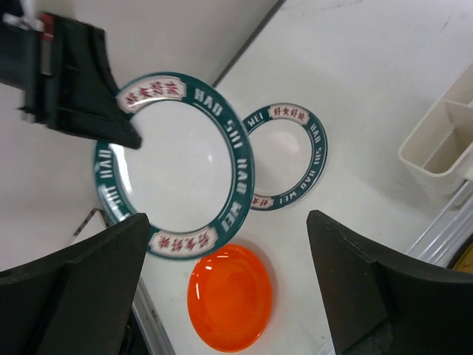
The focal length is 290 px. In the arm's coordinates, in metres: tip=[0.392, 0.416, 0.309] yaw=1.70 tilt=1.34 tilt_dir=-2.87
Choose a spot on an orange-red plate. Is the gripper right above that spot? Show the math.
Orange-red plate: at (229, 291)
Going straight down, the gripper lands at: (350, 272)
Error right in the image ≈ -0.178 m
Error up in the image ≈ -0.014 m
Image right, in the arm's axes = (cos(yaw), sin(yaw)) = (cos(1.70), sin(1.70)) = (-0.129, 0.992)
Image up, in the arm's axes = (-sin(yaw), cos(yaw)) = (-0.992, -0.129)
Move = error right × image right + error up × image up = -0.178 × (-0.129, 0.992) + (-0.014) × (-0.992, -0.129) = (0.037, -0.175) m
Target = tip + move = (0.392, 0.416) + (0.037, -0.175) = (0.429, 0.241) m
Length of the move = √(0.037² + (-0.175)²) = 0.179 m
Lined up (within 0.02 m)? 0.179 ≥ 0.02, so no
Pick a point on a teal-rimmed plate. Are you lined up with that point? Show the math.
Teal-rimmed plate: at (189, 177)
Going straight down, the gripper lands at: (350, 272)
Error right in the image ≈ -0.097 m
Error up in the image ≈ 0.078 m
Image right, in the arm's axes = (cos(yaw), sin(yaw)) = (cos(1.70), sin(1.70)) = (-0.129, 0.992)
Image up, in the arm's axes = (-sin(yaw), cos(yaw)) = (-0.992, -0.129)
Move = error right × image right + error up × image up = -0.097 × (-0.129, 0.992) + 0.078 × (-0.992, -0.129) = (-0.065, -0.106) m
Target = tip + move = (0.392, 0.416) + (-0.065, -0.106) = (0.327, 0.310) m
Length of the move = √((-0.065)² + (-0.106)²) = 0.124 m
Lined up (within 0.02 m)? 0.124 ≥ 0.02, so no
